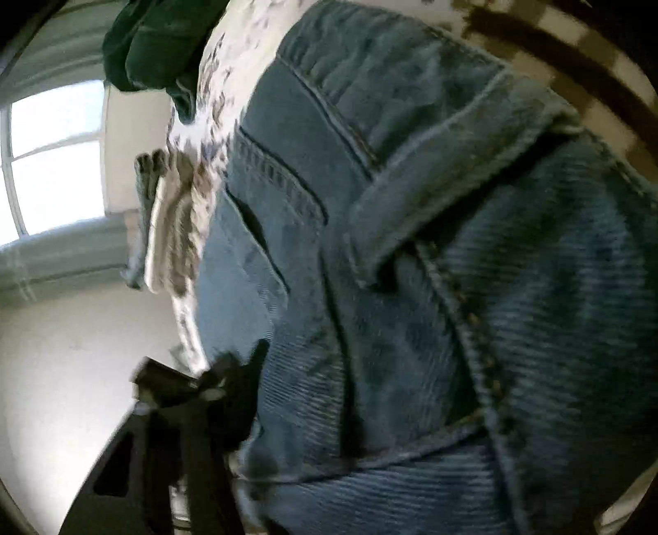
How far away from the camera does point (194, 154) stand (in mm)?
476

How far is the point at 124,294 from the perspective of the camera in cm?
203.9

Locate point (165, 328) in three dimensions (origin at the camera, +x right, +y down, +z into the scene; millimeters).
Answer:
(-1639, 505, 2166)

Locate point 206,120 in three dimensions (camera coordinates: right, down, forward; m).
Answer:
(-0.232, -0.305, 0.378)

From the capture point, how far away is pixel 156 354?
2.01m

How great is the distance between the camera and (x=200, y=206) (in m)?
0.41

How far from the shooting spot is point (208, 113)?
0.37 m

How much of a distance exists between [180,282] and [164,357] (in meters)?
1.94

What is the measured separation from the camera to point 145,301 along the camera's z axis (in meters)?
2.14

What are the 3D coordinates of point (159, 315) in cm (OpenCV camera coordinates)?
(-172.6, 37.9, 217.5)

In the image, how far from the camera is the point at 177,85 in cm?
47.6

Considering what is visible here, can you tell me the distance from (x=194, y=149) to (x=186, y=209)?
0.15 meters

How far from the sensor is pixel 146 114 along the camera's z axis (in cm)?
131.8

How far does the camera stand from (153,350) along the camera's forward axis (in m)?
2.01
